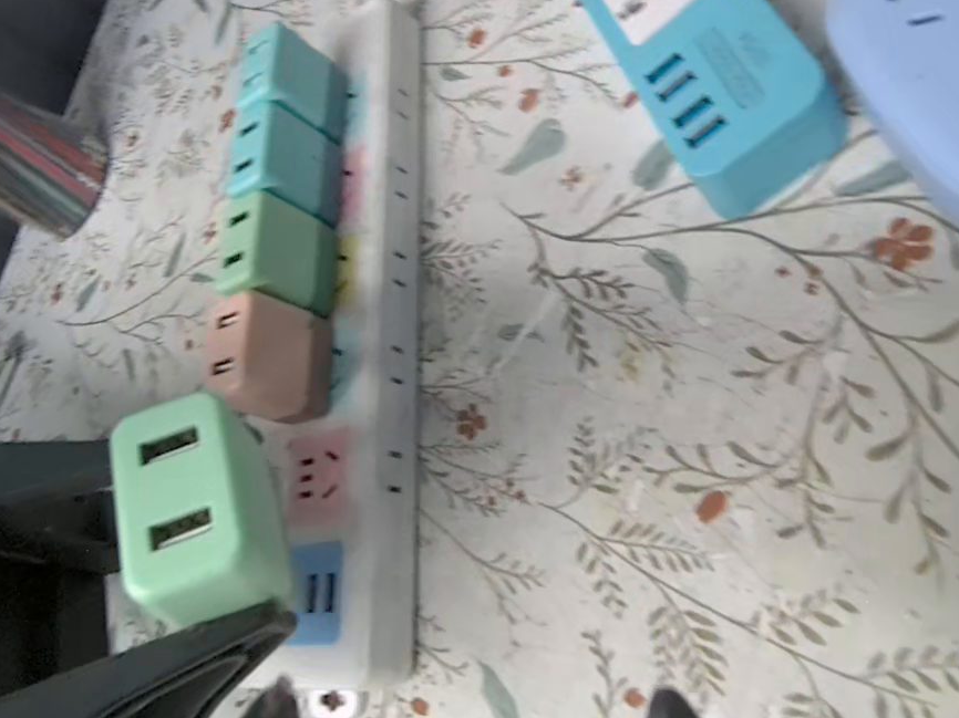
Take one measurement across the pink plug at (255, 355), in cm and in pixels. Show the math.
Actual span: about 4.9 cm
Edge pixels: (205, 347), (330, 367)
Apparent span = sqrt((330 - 205)^2 + (367 - 347)^2) = 127 px
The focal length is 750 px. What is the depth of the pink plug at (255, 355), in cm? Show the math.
Distance from the camera = focal length * actual span / apparent span = 750 * 4.9 / 127 = 28.9 cm
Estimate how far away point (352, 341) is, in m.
0.316
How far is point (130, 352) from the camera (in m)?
0.488
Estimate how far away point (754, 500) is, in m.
0.228
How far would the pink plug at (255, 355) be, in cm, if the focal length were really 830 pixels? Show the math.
Distance from the camera = focal length * actual span / apparent span = 830 * 4.9 / 127 = 32.0 cm
